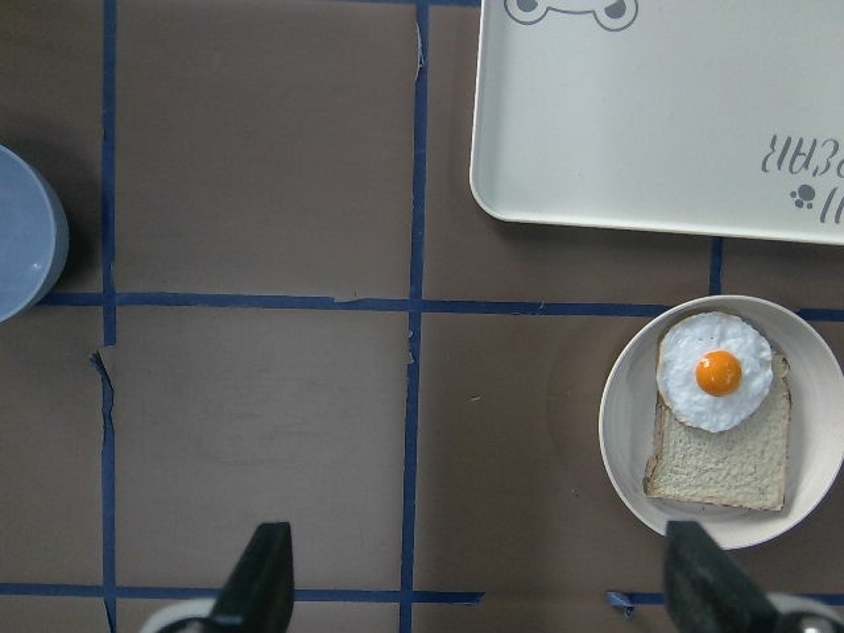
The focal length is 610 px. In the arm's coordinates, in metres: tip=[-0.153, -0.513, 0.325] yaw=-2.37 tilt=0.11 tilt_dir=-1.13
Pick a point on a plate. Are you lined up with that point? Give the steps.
Plate: at (815, 381)
Where the gripper would land: (430, 385)
Offset right in the picture ≈ 0.299 m
Offset up in the picture ≈ -0.001 m
Picture right, in the arm's axes = (cos(yaw), sin(yaw)) = (cos(-2.37), sin(-2.37)) = (-0.717, -0.697)
Picture up, in the arm's axes = (-sin(yaw), cos(yaw)) = (0.697, -0.717)
Move = offset right × picture right + offset up × picture up = 0.299 × (-0.717, -0.697) + (-0.001) × (0.697, -0.717) = (-0.215, -0.208) m
New position = tip + move = (-0.153, -0.513) + (-0.215, -0.208) = (-0.368, -0.721) m
Length of the move = √((-0.215)² + (-0.208)²) = 0.299 m
Lined up (within 0.02 m)? 0.299 ≥ 0.02, so no
